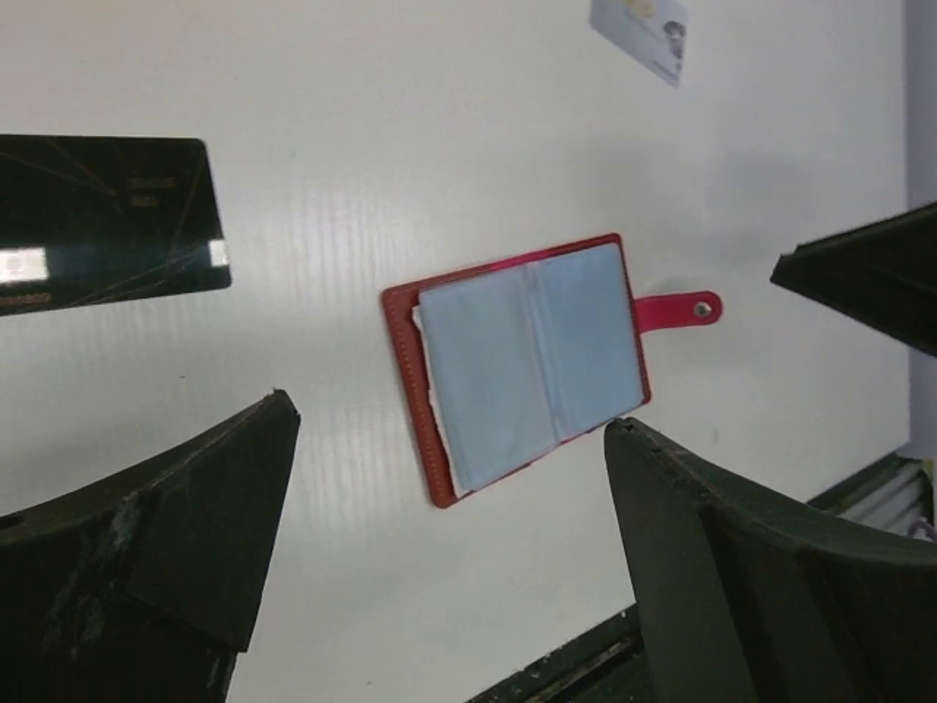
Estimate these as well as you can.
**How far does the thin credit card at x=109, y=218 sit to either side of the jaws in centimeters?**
left: 11.4 cm

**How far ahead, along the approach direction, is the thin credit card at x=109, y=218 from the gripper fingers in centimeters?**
7.4 cm

